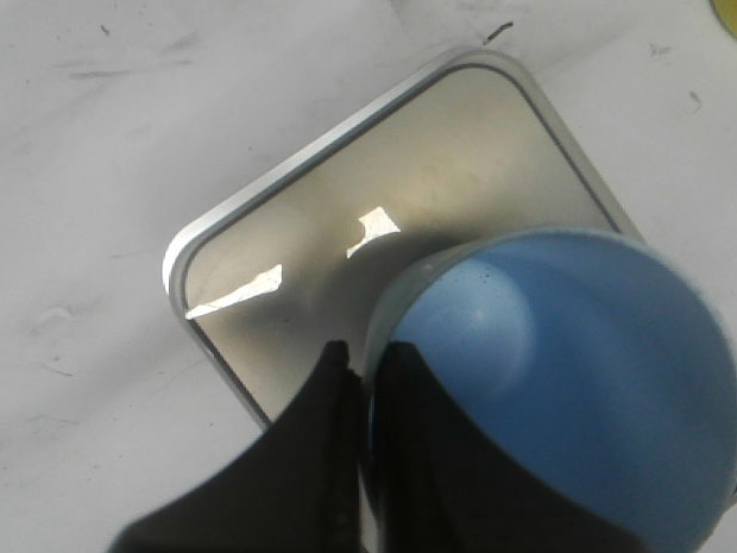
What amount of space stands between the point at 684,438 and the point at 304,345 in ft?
0.359

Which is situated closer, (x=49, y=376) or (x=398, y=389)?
(x=398, y=389)

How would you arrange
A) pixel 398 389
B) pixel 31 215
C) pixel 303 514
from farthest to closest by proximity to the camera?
pixel 31 215 > pixel 398 389 > pixel 303 514

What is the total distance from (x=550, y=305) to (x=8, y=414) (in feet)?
0.647

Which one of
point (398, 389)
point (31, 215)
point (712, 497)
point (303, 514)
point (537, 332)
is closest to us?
point (303, 514)

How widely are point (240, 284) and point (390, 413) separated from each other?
0.338 ft

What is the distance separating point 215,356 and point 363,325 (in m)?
0.048

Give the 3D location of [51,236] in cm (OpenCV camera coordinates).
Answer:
(-11.8, -1.5, 21.9)

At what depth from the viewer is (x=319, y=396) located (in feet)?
0.317

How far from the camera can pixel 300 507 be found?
2.48 inches

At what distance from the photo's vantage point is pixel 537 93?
7.70 inches

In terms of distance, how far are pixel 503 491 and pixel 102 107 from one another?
0.682 ft

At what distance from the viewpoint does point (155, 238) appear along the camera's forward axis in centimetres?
22.1

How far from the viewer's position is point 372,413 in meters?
0.109

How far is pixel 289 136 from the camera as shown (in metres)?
0.222

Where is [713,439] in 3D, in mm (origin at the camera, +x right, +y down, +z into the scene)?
(74, 35, 126)

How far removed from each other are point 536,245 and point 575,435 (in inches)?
2.03

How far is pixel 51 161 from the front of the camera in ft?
0.713

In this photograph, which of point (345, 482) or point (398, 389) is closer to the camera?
point (345, 482)

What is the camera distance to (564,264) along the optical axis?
159 millimetres

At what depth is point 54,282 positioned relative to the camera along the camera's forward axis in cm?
22.0

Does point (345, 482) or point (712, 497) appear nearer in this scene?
point (345, 482)

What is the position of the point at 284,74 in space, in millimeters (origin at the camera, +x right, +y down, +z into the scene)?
(-32, -78, 222)
